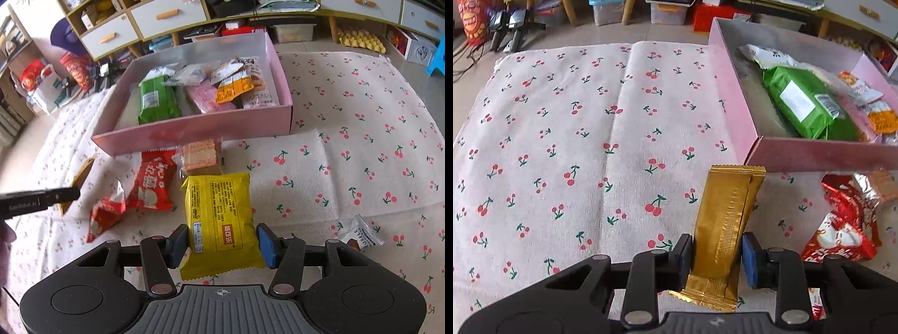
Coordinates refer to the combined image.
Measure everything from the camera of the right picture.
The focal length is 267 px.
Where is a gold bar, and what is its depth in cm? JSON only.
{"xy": [726, 224], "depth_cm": 14.5}
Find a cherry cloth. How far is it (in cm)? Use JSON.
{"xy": [582, 134], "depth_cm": 21.4}
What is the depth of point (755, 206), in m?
0.208
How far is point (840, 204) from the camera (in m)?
0.212
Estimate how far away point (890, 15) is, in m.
0.859
